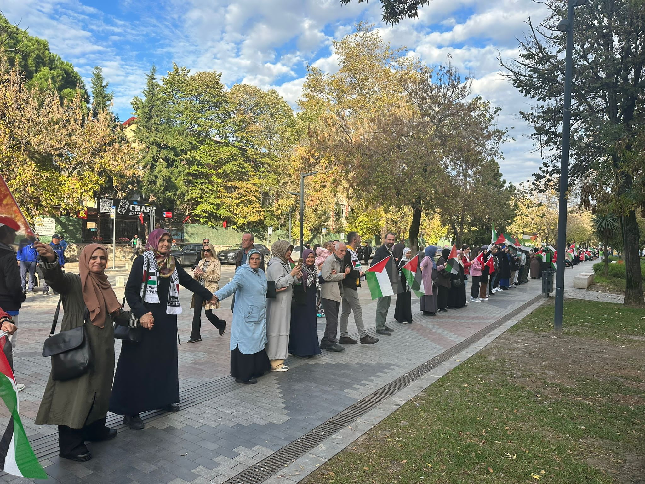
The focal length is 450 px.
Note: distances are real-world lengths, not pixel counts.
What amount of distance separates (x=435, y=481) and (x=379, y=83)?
102ft

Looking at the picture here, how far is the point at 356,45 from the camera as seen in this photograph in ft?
106

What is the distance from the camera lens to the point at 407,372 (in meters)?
6.65

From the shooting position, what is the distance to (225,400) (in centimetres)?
530

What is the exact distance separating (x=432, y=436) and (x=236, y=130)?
123 feet

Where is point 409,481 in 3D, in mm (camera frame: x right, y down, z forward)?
(698, 1917, 3598)

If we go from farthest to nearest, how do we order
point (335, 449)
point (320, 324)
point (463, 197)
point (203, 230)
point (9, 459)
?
point (203, 230), point (463, 197), point (320, 324), point (335, 449), point (9, 459)

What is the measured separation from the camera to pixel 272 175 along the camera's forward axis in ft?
130

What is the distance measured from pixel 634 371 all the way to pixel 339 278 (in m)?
4.74

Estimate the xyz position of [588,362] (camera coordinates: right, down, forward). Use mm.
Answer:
(4352, 1974, 7336)

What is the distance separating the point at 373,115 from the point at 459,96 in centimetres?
523

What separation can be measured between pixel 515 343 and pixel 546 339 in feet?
2.97

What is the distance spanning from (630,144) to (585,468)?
9496mm

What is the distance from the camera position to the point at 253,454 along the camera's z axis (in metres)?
4.01

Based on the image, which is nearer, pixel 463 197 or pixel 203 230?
pixel 463 197

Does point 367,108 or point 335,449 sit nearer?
point 335,449

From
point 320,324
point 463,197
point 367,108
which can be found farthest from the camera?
point 367,108

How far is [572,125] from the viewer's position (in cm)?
1430

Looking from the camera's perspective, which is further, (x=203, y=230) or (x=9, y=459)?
(x=203, y=230)

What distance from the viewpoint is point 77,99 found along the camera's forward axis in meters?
24.0

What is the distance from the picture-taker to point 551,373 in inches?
261

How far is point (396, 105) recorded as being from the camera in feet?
81.9

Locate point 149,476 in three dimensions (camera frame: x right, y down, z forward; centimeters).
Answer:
(-137, 187, 357)
